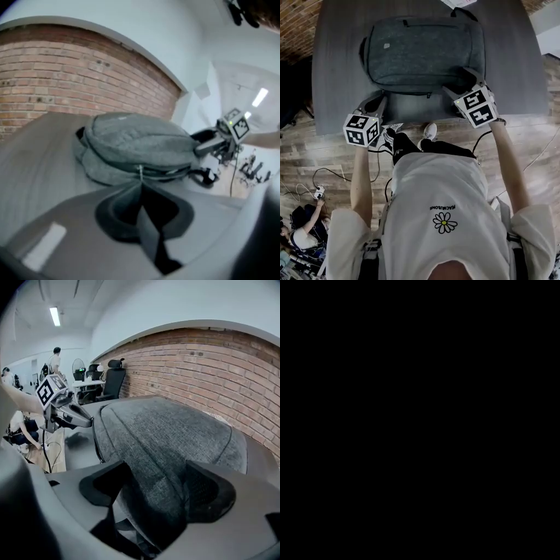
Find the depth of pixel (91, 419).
0.26 m
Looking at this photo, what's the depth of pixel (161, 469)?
0.08 m
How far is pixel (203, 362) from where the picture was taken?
0.43 m
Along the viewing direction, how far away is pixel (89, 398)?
1.55 m
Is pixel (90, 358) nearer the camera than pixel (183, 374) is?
nope
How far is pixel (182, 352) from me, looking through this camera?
0.53 m
